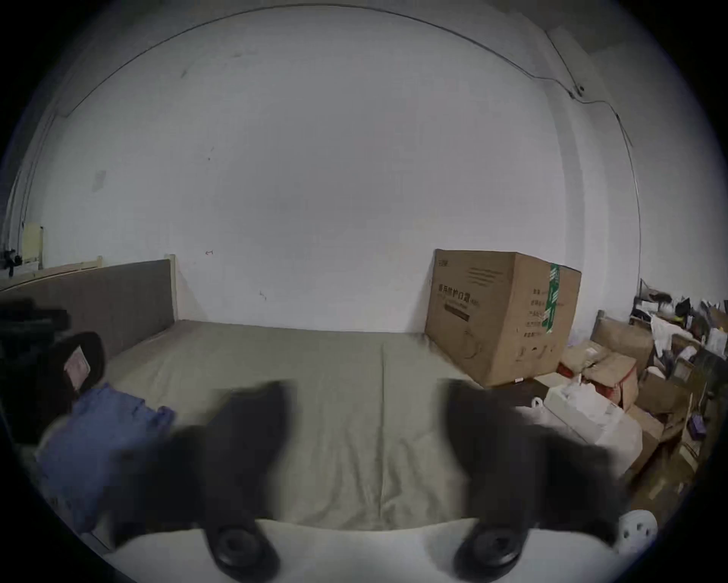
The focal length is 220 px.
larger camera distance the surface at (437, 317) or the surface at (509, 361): the surface at (437, 317)
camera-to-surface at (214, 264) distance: 0.981 m
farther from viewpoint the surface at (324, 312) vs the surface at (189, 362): the surface at (324, 312)
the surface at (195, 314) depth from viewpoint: 1.003 m
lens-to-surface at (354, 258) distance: 1.097 m
